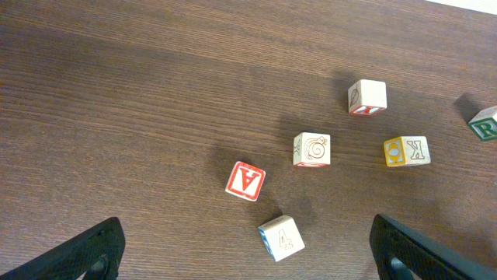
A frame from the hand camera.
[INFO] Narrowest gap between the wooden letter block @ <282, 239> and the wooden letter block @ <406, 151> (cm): 13.7
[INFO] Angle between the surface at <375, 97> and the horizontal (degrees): 4
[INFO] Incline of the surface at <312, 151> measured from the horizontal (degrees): 5
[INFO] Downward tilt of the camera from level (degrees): 74
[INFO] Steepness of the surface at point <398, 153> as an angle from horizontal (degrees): 88
